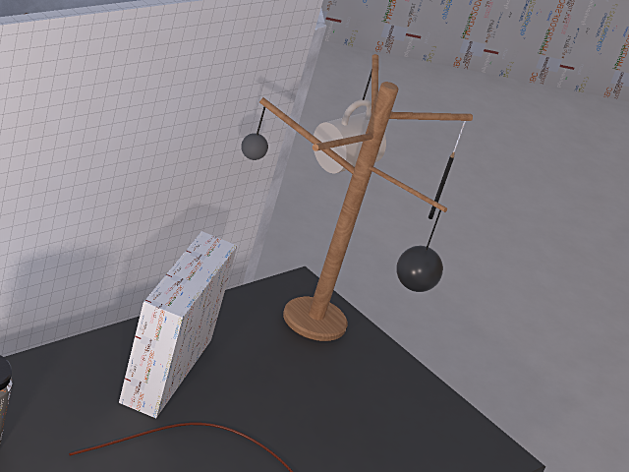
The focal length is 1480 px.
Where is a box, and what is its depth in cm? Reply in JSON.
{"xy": [177, 324], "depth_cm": 192.4}
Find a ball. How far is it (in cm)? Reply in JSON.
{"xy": [420, 268], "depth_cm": 207.1}
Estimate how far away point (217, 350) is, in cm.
217.0
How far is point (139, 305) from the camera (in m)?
2.398
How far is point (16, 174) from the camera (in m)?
2.042
